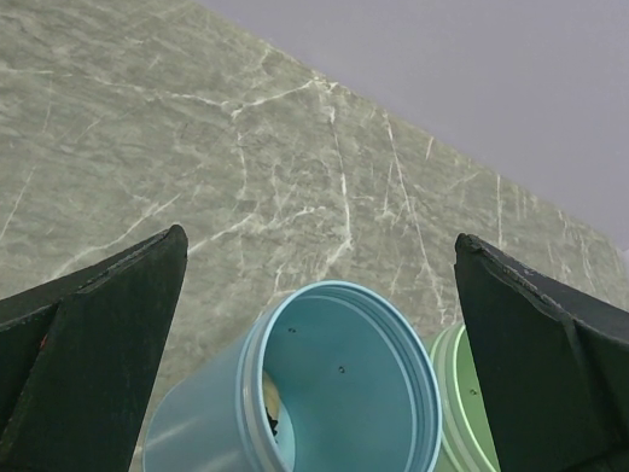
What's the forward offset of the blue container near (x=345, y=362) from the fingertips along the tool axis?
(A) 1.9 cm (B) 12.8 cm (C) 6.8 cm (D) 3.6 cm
(A) 1.9 cm
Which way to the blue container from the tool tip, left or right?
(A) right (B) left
(A) right
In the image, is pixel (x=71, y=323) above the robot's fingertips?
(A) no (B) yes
(A) no
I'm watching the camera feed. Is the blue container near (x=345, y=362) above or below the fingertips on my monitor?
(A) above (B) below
(B) below
